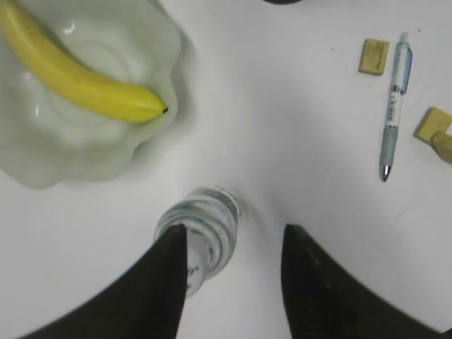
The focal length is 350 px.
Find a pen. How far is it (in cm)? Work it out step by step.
Pixel: (393, 106)
Endpoints: (385, 180), (406, 33)
Apparent size = √((406 - 385)² + (180 - 33)²) = 148 px
Real size ≈ 14.4 cm
Distance = focal length · real size / apparent size = 350 · 14.4 / 148 = 34.1 cm
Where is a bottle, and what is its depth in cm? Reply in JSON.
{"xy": [201, 229], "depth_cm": 21.5}
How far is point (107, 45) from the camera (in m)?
0.354
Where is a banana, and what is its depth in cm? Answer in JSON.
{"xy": [85, 85], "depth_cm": 31.4}
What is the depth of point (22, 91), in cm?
35.6
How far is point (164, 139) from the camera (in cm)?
35.2
